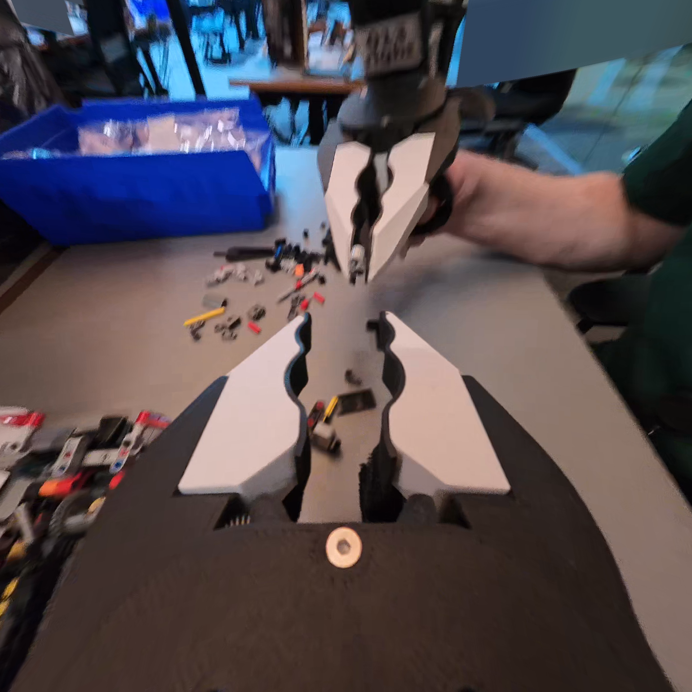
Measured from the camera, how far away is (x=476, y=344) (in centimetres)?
27.4

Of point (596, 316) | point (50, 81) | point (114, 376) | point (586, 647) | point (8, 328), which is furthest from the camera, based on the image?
point (50, 81)

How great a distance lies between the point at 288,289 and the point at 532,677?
306 mm

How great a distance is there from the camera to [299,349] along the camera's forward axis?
4.14 inches

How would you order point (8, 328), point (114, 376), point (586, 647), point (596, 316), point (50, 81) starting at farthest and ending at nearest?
1. point (50, 81)
2. point (596, 316)
3. point (8, 328)
4. point (114, 376)
5. point (586, 647)

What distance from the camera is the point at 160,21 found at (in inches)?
97.38

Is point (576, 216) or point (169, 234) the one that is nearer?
point (576, 216)

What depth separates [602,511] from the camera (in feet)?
0.619

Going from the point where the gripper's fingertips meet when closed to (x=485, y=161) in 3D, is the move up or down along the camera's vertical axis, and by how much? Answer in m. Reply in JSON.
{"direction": "up", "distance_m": 0.153}

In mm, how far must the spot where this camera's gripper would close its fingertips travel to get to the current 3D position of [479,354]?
169

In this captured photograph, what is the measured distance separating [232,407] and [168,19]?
4179mm

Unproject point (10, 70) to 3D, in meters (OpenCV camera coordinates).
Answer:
(-0.402, -0.331, 0.349)

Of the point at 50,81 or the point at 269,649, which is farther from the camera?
the point at 50,81

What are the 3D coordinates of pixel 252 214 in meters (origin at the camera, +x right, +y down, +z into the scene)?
(-0.118, -0.166, 0.368)

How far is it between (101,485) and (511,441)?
249 millimetres

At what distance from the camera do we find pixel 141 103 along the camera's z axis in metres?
0.417

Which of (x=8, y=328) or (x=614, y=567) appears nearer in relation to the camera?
(x=614, y=567)

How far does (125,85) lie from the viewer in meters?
1.706

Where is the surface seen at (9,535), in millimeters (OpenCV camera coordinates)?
(-183, 103, 158)

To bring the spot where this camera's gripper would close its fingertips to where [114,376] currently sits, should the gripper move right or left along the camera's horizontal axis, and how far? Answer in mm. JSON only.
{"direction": "left", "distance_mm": 200}

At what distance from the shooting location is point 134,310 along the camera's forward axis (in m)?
0.300

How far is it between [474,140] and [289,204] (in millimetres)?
1027

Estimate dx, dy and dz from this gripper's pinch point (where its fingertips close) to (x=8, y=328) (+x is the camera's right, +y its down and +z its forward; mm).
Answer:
(-330, -1, 132)

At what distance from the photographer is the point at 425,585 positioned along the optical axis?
45mm

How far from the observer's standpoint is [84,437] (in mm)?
186

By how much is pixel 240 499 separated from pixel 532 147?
340.7 cm
